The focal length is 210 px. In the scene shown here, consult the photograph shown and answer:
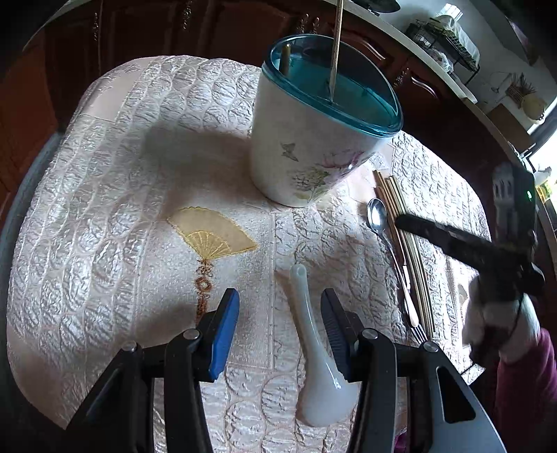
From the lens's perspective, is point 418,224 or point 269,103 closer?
point 269,103

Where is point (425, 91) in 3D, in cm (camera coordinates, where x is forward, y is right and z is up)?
(60.6, 65.7, 66.2)

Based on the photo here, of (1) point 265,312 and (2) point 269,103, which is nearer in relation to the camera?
(2) point 269,103

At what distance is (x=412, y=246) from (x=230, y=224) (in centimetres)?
22.7

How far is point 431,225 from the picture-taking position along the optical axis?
16.7 cm

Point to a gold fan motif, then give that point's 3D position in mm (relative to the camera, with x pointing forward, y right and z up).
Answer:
(212, 233), at (167, -53, 5)

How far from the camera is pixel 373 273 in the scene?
0.677ft

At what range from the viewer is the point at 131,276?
0.129 m

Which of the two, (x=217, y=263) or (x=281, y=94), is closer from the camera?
(x=281, y=94)

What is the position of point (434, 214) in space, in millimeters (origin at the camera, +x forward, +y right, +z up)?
(311, 285, 45)

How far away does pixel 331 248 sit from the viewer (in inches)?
7.92

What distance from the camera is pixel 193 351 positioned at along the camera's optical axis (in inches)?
2.67

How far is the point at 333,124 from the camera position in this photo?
4.34 inches

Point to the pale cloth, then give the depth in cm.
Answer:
(104,209), 13.9 cm

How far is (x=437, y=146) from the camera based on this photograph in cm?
77.3

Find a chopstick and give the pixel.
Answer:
(335, 52)

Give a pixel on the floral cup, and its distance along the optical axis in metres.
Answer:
(306, 149), 0.136 metres

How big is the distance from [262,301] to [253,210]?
0.268ft

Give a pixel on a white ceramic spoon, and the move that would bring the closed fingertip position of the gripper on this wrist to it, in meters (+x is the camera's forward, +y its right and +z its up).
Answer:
(314, 352), offset (0.021, 0.029, -0.054)

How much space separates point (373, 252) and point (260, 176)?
14.2 cm

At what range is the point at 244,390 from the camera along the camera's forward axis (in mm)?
123

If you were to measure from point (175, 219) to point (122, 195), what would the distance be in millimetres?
61
